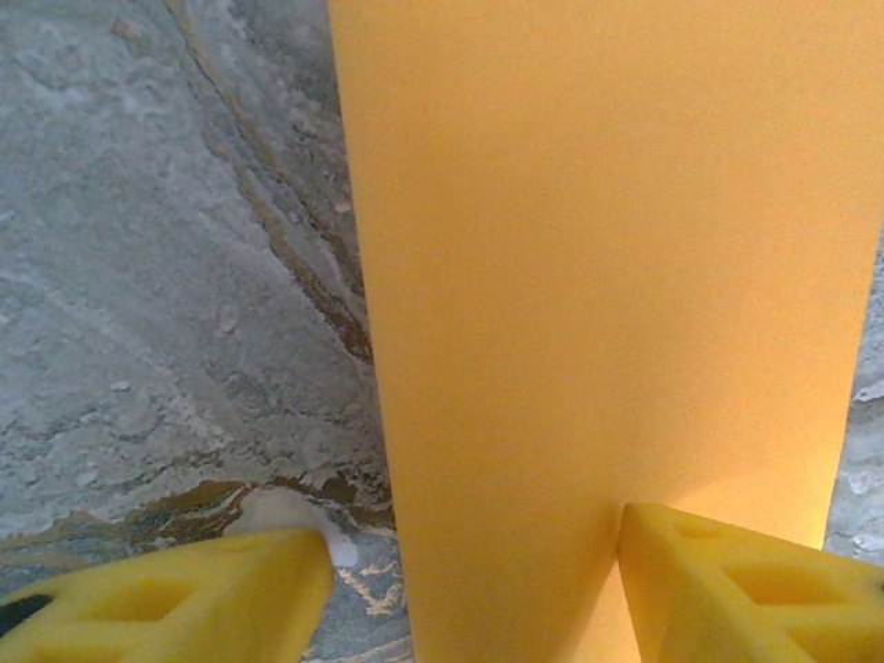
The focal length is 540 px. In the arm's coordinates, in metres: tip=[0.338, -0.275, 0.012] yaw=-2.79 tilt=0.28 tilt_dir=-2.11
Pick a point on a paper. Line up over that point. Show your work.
Paper: pixel (593, 276)
Going straight down, the gripper lands at: (456, 536)
Gap right in the image ~ 0.022 m
Gap up in the image ~ 0.044 m
Image right, in the arm's axes = (cos(yaw), sin(yaw)) = (cos(-2.79), sin(-2.79)) = (-0.939, -0.344)
Image up, in the arm's axes = (-sin(yaw), cos(yaw)) = (0.344, -0.939)
Move = gap right * image right + gap up * image up = 0.022 * (-0.939, -0.344) + 0.044 * (0.344, -0.939) = (-0.006, -0.049) m
Goal = tip + move = (0.338, -0.275) + (-0.006, -0.049) = (0.332, -0.324) m
Distance to move = sqrt((-0.006)**2 + (-0.049)**2) = 0.049 m
Lined up before the move (within 0.02 m)? 0.049 >= 0.02, so no
